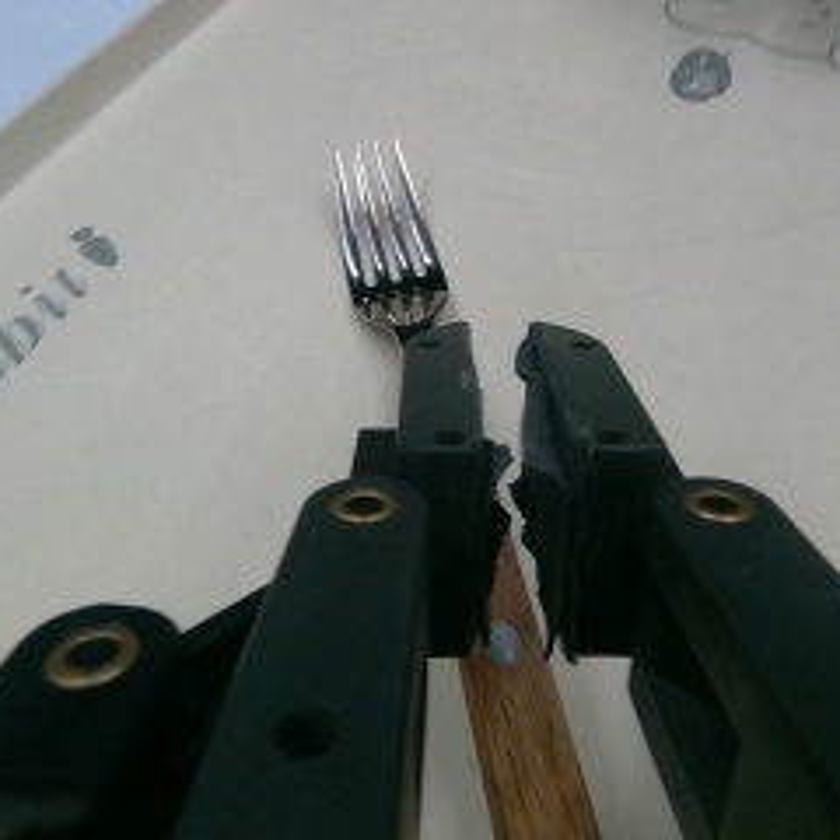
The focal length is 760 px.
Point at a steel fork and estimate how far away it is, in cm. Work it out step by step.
Location: (400, 285)
Opposite edges: (344, 255), (424, 228)
Apparent span = √((424 − 344)² + (255 − 228)²) = 84 px
Actual span ≈ 2.3 cm
Depth = focal length × actual span / apparent span = 760 × 2.3 / 84 = 20.8 cm
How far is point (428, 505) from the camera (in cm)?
8.4
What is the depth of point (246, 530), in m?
0.156
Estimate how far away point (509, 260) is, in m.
0.199
